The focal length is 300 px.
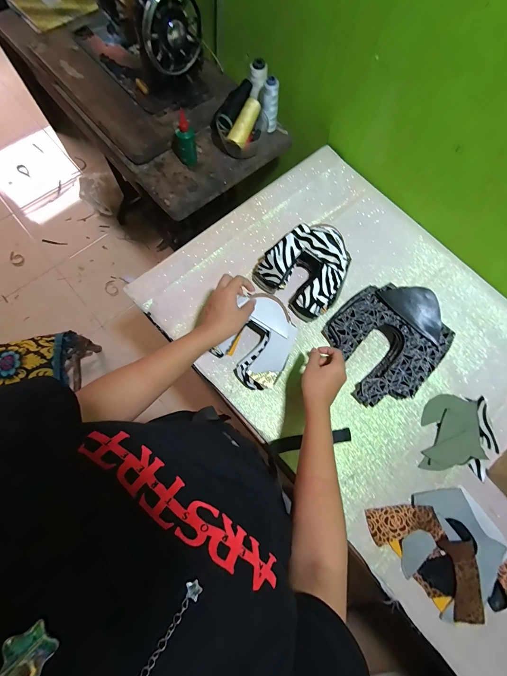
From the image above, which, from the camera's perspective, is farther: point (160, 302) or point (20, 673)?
point (160, 302)

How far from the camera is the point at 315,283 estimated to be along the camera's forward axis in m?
0.581

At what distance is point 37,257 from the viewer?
147.3 cm

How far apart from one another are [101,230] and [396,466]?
5.372 feet

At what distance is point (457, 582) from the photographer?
489mm

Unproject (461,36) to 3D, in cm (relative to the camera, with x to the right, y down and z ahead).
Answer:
(31.1, -45.1, 44.4)

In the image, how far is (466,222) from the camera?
0.611 metres

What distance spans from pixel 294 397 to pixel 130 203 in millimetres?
1364

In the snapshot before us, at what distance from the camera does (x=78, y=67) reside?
2.607 feet

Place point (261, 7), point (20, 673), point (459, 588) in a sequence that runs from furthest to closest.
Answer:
point (261, 7)
point (459, 588)
point (20, 673)

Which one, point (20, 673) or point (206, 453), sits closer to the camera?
point (20, 673)

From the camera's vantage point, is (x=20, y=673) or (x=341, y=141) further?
(x=341, y=141)

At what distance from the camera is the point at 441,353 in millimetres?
532

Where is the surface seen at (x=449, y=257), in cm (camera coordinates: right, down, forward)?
(44.8, -18.3, 67.8)

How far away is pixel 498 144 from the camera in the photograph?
0.491 meters

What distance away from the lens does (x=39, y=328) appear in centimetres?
134.8

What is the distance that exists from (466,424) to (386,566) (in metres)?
0.291

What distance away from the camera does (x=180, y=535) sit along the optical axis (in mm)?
193

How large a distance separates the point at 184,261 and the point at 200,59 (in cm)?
48.5

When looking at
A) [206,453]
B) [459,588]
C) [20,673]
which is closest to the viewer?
[20,673]

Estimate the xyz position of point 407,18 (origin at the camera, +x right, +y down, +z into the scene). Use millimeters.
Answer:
(247, -514, 477)

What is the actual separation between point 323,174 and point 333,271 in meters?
0.299

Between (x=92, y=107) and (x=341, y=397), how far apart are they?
92.1 cm
